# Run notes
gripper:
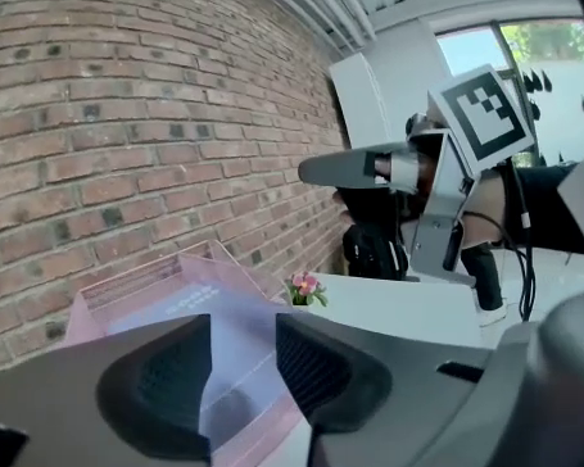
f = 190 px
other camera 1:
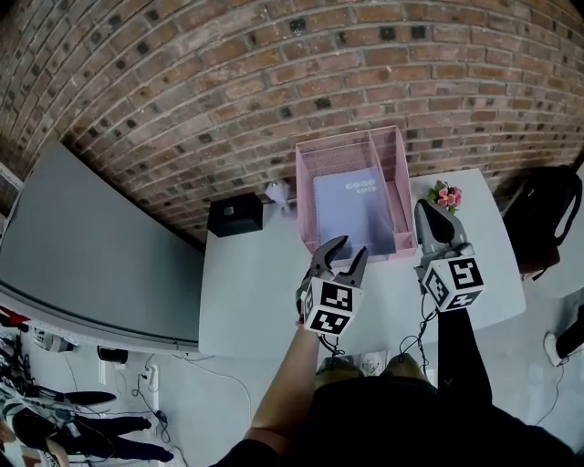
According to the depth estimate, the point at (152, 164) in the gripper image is 0.342 metres from the camera.
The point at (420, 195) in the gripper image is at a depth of 0.151 metres.
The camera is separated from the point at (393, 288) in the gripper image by 0.621 metres.
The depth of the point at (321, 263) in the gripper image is 1.006 metres.
